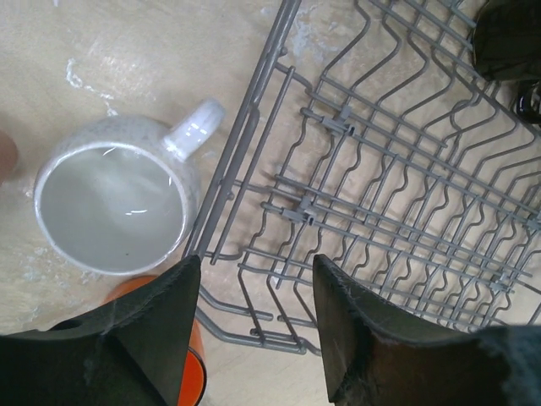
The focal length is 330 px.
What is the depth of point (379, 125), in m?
0.30
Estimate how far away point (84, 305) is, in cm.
27.8
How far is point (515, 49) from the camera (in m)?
0.26
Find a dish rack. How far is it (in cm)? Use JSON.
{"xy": [416, 192], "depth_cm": 33.1}
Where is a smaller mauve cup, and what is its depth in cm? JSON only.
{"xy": [8, 148], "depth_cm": 21.5}
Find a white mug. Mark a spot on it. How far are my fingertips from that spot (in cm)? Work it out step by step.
Where the fingertips would meet: at (256, 261), depth ≈ 14.8 cm
White mug: at (117, 192), depth ≈ 25.6 cm
Ahead = object depth − fingertip depth = 25.6 − 14.8 = 10.8 cm
Right of the fingertips ≈ -11.5 cm
Down from the fingertips ≈ -3.5 cm
Straight-line distance = √(ahead² + right² + down²) = √(10.8² + (-11.5)² + (-3.5)²) = 16.2 cm
